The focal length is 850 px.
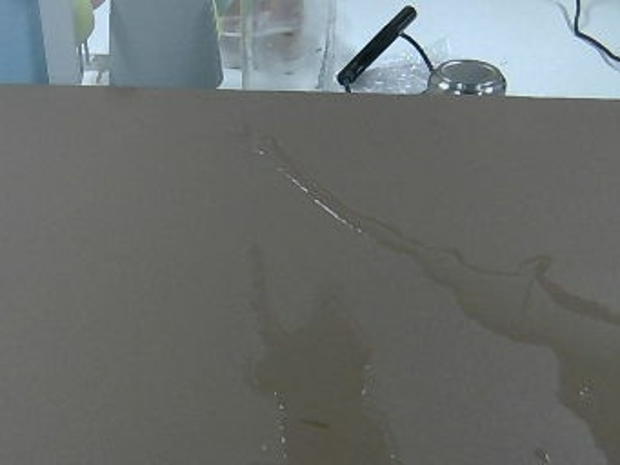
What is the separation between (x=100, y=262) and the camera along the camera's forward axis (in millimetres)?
349

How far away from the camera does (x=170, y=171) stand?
0.412m

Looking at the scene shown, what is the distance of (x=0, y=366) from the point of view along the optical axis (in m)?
0.295

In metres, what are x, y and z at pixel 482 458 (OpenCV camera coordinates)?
(0.055, 0.072, 0.271)

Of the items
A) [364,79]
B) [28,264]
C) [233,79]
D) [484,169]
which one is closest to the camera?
[28,264]

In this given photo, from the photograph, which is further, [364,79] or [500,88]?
[364,79]

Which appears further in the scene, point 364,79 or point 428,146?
point 364,79

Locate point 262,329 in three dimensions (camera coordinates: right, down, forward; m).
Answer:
(-0.018, 0.037, 0.319)

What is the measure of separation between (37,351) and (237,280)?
0.085 metres

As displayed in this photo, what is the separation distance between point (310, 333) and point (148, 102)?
21.0cm

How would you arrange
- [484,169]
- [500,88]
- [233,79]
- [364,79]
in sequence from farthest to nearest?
[364,79], [500,88], [233,79], [484,169]

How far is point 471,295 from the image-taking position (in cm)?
34.2

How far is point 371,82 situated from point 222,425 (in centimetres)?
50.2

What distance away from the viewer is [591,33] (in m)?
0.857

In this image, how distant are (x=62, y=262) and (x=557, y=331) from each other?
19.9cm

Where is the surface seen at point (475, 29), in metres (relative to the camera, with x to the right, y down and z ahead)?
(0.160, -0.196, 0.860)

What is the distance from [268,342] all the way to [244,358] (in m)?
0.013

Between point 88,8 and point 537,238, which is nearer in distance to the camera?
point 537,238

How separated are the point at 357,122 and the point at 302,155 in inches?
1.85

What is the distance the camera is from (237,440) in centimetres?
27.2

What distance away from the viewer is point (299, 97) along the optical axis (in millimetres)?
484

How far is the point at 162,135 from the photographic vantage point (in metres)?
0.441

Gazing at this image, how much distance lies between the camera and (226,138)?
44.2 centimetres
